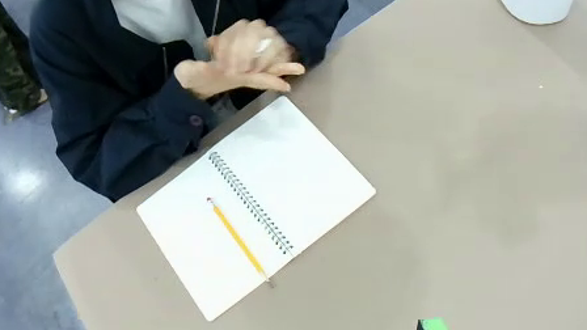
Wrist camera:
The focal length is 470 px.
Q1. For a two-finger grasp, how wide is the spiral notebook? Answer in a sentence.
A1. From the image, the width of the spiral notebook is estimated at 28.0 centimetres.

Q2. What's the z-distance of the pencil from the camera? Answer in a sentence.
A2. The estimated depth of the pencil from the camera is 62.1 centimetres.

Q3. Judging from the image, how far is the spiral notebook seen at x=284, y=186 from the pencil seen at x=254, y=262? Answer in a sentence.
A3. The 3D distance between the spiral notebook seen at x=284, y=186 and the pencil seen at x=254, y=262 comes to 11.3 centimetres.

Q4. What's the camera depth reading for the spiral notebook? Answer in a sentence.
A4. In camera coordinates, the spiral notebook has a depth of 64.9 centimetres.

